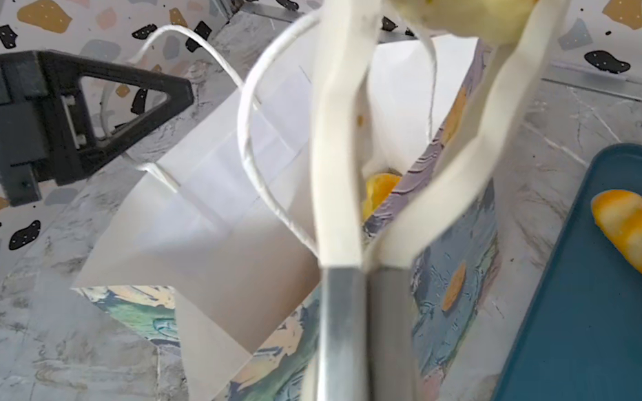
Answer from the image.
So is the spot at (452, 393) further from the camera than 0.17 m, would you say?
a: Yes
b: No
a: Yes
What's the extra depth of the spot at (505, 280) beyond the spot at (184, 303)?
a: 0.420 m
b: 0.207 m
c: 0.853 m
b: 0.207 m
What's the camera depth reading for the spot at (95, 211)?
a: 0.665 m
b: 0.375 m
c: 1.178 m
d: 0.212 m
a: 0.665 m
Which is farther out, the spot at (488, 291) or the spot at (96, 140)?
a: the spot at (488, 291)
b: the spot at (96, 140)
a: the spot at (488, 291)
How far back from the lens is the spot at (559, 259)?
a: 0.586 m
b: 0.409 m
b: 0.409 m
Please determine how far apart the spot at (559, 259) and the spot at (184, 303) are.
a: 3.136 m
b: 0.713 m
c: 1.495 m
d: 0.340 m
d: 0.340 m
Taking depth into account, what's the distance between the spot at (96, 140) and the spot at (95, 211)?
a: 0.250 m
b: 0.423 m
b: 0.423 m
